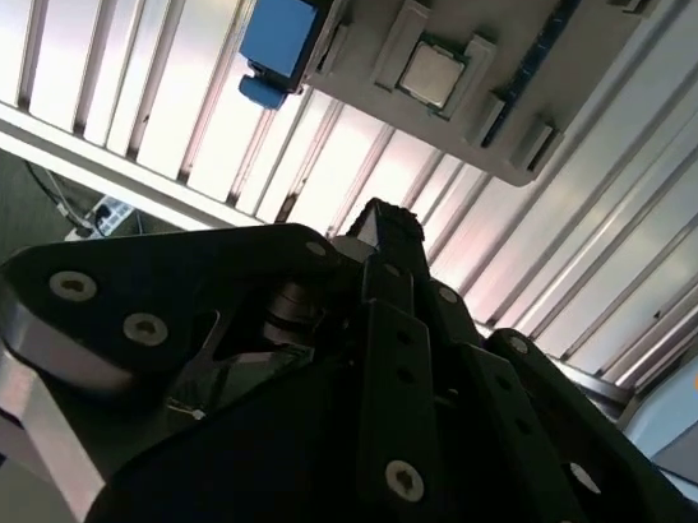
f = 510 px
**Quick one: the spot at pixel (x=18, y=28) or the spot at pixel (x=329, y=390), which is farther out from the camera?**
Looks like the spot at pixel (x=18, y=28).

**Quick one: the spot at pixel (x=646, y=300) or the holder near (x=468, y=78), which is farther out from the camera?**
Looks like the spot at pixel (x=646, y=300).

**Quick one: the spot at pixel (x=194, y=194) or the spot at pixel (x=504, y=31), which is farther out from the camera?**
Looks like the spot at pixel (x=194, y=194).

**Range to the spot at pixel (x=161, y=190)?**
About 0.391 meters from the camera.

